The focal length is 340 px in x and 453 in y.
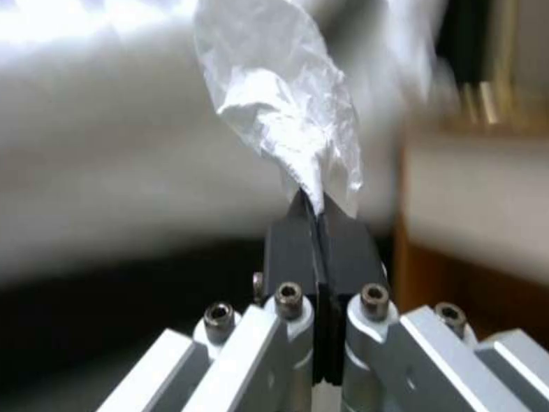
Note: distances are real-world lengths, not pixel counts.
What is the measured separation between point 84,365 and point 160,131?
241mm

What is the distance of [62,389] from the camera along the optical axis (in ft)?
1.38

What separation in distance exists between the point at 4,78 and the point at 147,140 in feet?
0.45

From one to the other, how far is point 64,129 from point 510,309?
0.78m

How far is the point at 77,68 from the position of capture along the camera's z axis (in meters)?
0.36

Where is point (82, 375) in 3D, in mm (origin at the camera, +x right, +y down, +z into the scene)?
(-242, 160, 429)

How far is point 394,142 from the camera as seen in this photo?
2.105ft

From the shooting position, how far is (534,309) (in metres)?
0.62

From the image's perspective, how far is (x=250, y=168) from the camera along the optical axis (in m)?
0.50

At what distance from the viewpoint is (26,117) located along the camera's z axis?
344 millimetres

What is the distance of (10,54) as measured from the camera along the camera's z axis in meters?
0.33

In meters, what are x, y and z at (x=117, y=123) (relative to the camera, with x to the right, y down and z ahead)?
(-0.179, -0.070, 0.395)

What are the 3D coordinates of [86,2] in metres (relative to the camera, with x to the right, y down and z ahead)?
(-0.194, -0.157, 0.360)

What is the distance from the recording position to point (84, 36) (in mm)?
361

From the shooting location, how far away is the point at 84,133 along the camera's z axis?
37.9cm
